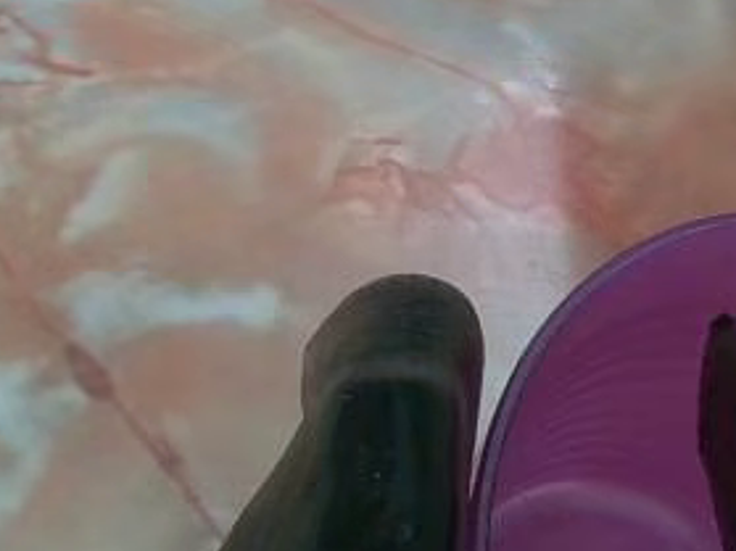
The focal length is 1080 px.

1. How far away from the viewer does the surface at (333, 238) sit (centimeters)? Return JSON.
{"answer_cm": 20.4}
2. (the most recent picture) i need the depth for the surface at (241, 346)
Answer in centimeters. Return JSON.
{"answer_cm": 19.4}
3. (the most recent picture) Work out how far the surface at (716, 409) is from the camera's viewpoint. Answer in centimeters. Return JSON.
{"answer_cm": 9.5}
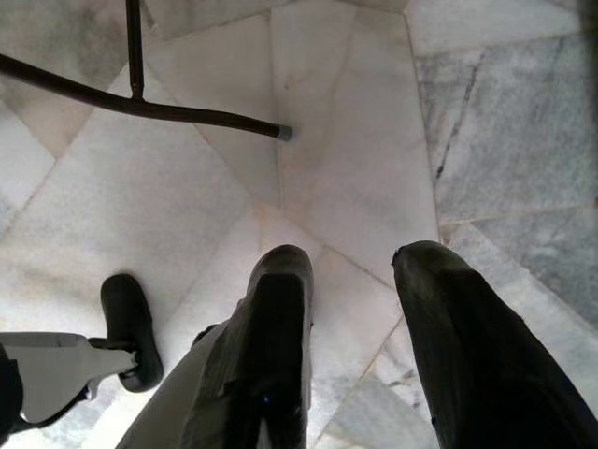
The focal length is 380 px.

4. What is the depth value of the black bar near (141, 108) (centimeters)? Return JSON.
{"answer_cm": 50.4}
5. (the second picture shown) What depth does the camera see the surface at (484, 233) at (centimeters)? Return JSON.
{"answer_cm": 63.0}
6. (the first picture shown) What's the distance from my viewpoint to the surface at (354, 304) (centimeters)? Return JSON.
{"answer_cm": 10.4}
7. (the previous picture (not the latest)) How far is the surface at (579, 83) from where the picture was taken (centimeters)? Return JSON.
{"answer_cm": 22.2}
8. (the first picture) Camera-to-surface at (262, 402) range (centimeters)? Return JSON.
{"answer_cm": 19.0}
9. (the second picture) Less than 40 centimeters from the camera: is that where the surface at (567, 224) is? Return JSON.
{"answer": false}
